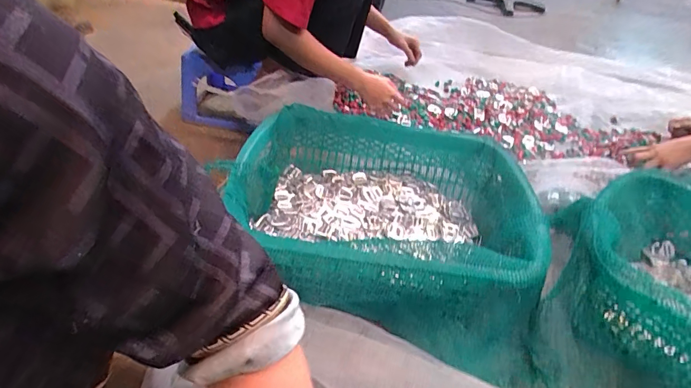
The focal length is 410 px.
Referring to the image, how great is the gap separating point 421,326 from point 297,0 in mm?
652

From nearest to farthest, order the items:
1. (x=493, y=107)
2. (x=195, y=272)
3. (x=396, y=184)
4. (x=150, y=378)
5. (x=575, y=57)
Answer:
(x=195, y=272)
(x=150, y=378)
(x=396, y=184)
(x=493, y=107)
(x=575, y=57)

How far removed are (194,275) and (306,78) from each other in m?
0.886

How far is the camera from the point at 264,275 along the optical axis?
27.8 centimetres

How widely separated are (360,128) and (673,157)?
83.9 cm

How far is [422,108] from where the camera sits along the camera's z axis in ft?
3.890

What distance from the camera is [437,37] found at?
1.579 metres

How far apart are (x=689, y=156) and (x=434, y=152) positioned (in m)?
0.724

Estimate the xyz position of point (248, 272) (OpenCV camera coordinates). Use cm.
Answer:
(-6.2, 5.0, 26.1)

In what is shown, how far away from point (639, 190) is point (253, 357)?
2.468ft

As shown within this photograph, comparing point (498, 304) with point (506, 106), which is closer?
point (498, 304)

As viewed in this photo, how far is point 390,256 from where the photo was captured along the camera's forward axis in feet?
1.652

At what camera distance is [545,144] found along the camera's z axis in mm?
1140

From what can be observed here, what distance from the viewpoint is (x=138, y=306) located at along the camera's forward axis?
20.1 cm

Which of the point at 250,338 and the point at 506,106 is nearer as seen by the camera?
the point at 250,338

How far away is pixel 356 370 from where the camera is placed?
1.577 feet

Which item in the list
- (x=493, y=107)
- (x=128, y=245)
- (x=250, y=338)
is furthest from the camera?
(x=493, y=107)

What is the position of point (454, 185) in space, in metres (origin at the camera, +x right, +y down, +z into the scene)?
(0.223, -0.017, 0.838)

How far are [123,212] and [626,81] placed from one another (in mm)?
1997

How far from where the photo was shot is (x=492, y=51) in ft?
5.228

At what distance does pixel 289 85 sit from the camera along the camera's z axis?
3.450 ft

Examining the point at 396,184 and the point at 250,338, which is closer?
the point at 250,338

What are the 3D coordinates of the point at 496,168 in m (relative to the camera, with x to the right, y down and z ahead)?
(0.276, -0.046, 0.753)
